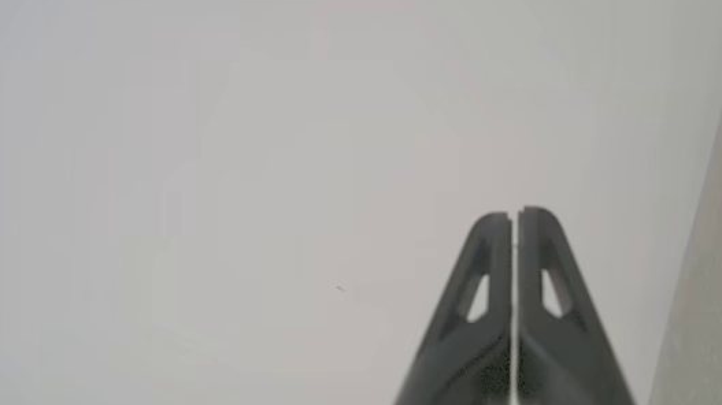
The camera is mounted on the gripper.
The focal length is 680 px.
Query: Distance of pixel (222, 196) from the lens? In m, please. Digits only.
Result: 0.729
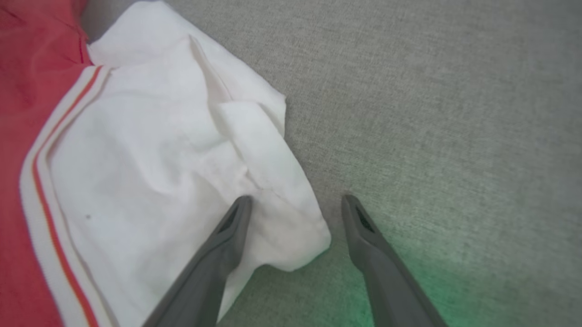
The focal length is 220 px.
Query: Distance of pixel (390, 94) from the lens? In m, please. Digits only.
Result: 0.110
